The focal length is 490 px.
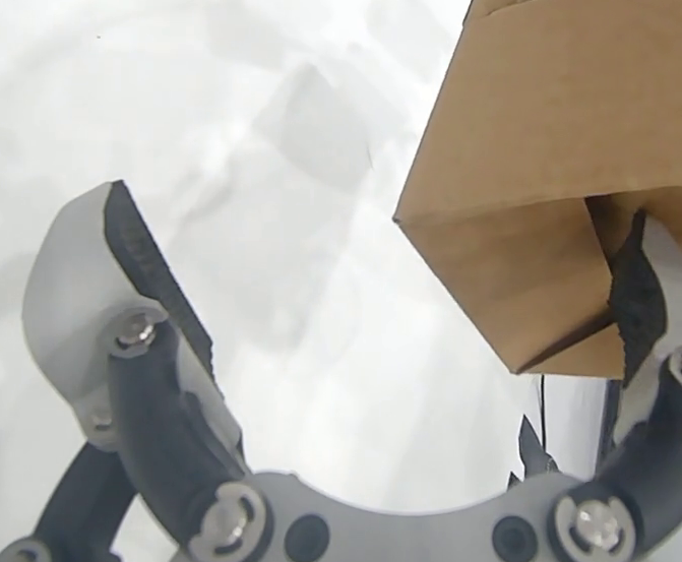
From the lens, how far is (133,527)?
242 mm

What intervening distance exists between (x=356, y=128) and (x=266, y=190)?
98mm

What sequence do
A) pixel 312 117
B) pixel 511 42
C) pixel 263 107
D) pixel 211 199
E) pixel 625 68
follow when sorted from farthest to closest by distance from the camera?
pixel 312 117
pixel 263 107
pixel 211 199
pixel 511 42
pixel 625 68

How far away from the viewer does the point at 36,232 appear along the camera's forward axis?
0.220 metres

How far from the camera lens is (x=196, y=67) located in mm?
272

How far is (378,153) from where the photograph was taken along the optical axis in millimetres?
371

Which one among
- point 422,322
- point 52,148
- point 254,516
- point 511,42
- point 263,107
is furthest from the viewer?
point 422,322

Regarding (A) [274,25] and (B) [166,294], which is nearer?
(B) [166,294]

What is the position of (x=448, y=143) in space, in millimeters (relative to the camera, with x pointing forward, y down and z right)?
(108, -31, 24)

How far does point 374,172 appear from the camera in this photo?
367mm

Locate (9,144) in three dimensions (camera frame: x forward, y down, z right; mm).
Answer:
(213, -57, -139)

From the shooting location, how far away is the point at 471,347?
0.433m

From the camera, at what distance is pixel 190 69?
0.269 meters

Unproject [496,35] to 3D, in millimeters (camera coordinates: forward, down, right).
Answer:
(118, -66, 41)

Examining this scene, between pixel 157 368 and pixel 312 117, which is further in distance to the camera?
pixel 312 117

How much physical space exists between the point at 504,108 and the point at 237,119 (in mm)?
217

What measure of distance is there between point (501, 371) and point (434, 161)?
39.6 centimetres

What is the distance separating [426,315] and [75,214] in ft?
1.066

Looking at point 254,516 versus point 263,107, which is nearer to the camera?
point 254,516

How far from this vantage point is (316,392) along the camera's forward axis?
31.7 cm

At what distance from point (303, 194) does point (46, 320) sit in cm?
24.4

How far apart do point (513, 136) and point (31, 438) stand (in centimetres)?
21.8

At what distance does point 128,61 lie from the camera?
0.811 feet
